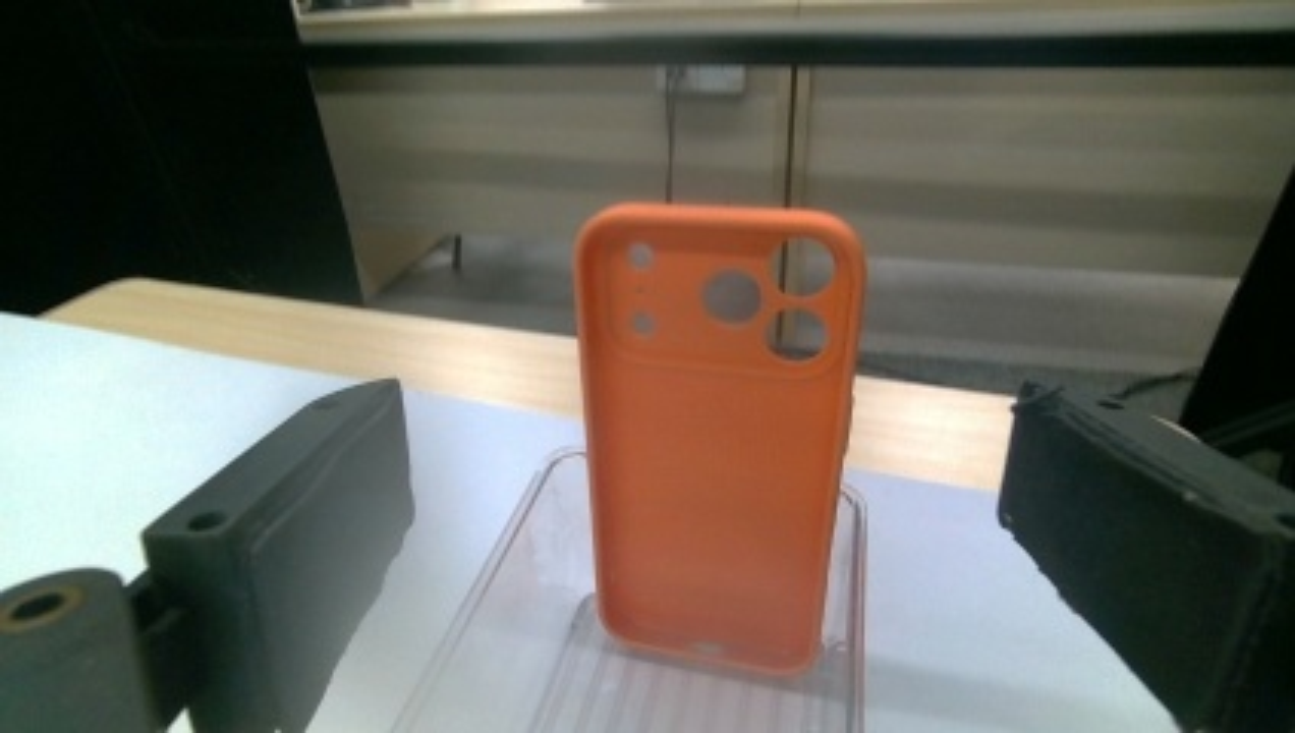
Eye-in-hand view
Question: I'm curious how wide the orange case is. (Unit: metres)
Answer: 0.075 m

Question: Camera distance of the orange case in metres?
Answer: 0.195 m

